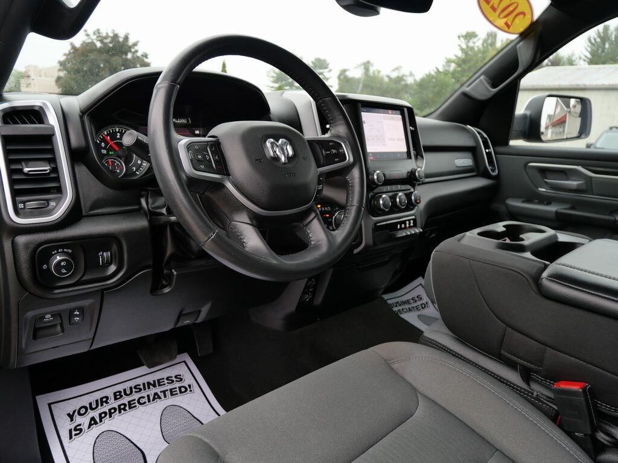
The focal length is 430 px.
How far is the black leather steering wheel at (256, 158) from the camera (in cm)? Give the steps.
Endpoints: (256, 37), (256, 278)
Real size ≈ 38.3 cm
Size in pixels = 278 - 37 = 241 px
Distance from the camera = focal length × real size / size in pixels = 430 × 38.3 / 241 = 68.3 cm
